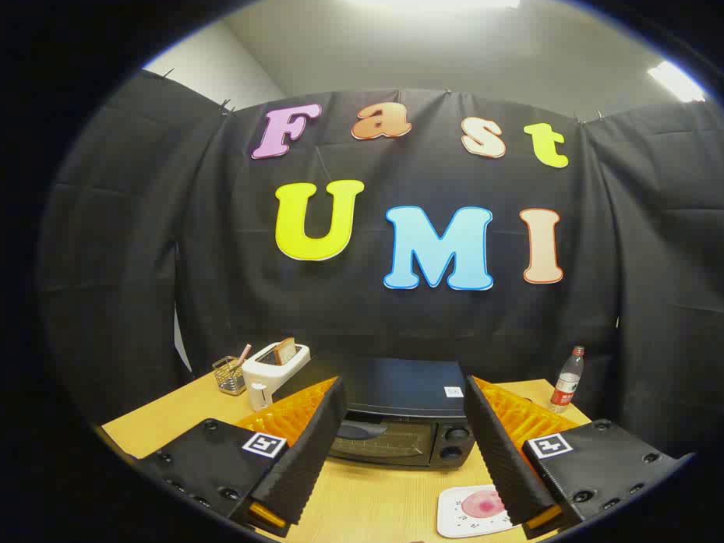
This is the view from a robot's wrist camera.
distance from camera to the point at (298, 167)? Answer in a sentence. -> The scene depth at the point at (298, 167) is 83.8 cm.
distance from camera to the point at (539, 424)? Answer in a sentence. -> From the viewpoint of this photo, the point at (539, 424) is 6.3 cm away.
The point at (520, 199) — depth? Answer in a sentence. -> Seen from the camera, the point at (520, 199) lies at a depth of 72.3 cm.
